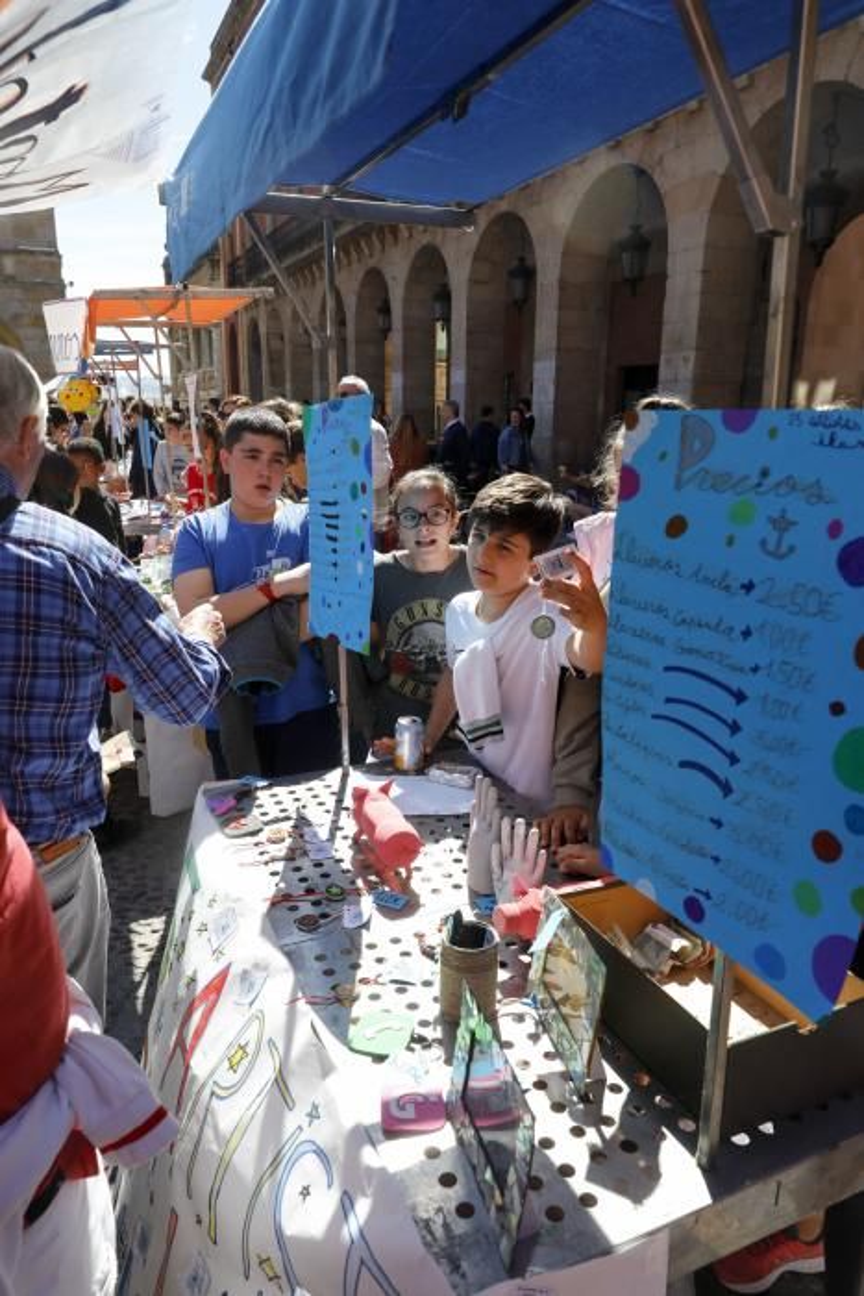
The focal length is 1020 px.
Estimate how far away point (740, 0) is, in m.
1.89
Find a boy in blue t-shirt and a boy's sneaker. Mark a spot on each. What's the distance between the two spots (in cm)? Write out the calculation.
Boy in blue t-shirt: at (252, 580), depth ≈ 240.8 cm
Boy's sneaker: at (770, 1263), depth ≈ 167.8 cm
Gap in the image plane ≈ 152.2 cm
Depth gap = 240.8 - 167.8 = 73.0 cm
Straight-line distance = √(gap in the image plane² + depth gap²) = √(152.2² + 73.0²) = 168.8 cm
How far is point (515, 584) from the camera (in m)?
1.94
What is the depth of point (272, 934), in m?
1.54
